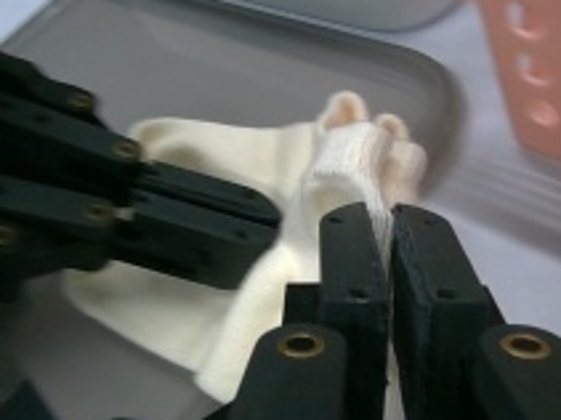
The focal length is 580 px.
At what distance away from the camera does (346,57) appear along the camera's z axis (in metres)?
0.228

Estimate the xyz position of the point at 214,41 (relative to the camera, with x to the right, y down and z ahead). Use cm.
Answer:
(-3.1, -8.1, 28.2)

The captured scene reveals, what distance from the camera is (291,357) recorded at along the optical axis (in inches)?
2.70

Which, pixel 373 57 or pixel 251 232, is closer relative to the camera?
pixel 251 232

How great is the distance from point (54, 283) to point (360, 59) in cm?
14.5

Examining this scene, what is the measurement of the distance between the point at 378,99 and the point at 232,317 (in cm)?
10.0

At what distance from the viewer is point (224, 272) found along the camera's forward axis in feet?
0.533

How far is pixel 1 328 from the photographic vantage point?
8.75 inches

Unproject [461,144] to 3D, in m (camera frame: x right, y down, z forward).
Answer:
(0.058, -0.021, 0.182)

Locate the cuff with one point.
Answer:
[354, 168]

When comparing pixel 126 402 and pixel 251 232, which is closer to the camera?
pixel 251 232

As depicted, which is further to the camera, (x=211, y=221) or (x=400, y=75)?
(x=400, y=75)

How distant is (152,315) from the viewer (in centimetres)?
18.2

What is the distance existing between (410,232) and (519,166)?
91 mm

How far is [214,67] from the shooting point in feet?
0.880

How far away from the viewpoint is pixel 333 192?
12.9cm

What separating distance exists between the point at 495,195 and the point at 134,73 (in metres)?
0.199

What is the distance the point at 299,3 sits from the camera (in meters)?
0.253
